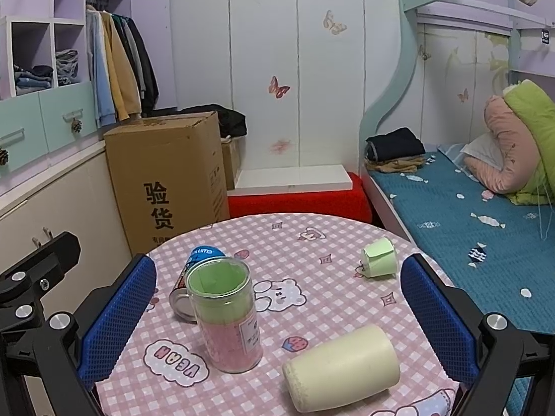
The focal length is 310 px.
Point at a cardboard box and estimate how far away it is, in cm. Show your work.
Position in the image: (231, 157)
Endpoints: (230, 137), (230, 189)
Size in the image = 189 - 137 = 52 px
Physical size ~ 28.3 cm
Depth = focal length * physical size / size in the image = 310 * 28.3 / 52 = 168.7 cm
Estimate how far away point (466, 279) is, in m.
0.785
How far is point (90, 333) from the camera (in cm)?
6.3
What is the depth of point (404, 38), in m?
1.652
